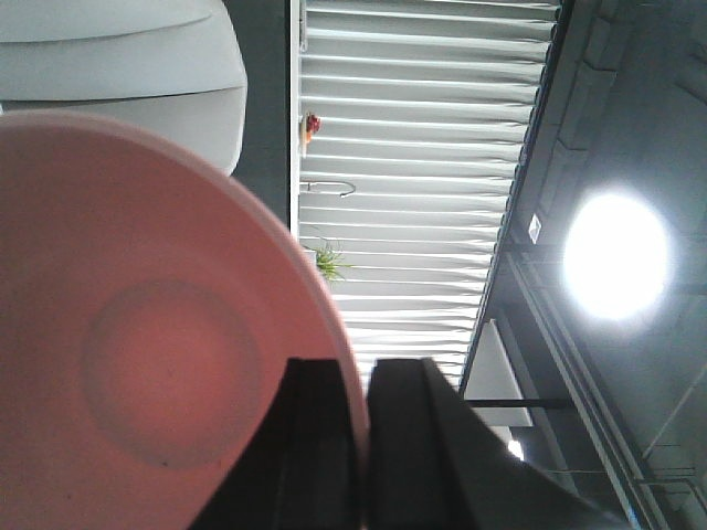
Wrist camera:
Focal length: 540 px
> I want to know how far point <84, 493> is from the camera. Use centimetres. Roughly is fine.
16cm
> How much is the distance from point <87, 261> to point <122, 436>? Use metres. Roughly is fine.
0.05m
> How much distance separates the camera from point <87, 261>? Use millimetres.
156mm
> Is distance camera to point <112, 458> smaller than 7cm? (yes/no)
no
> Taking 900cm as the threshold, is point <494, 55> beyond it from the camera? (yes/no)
no
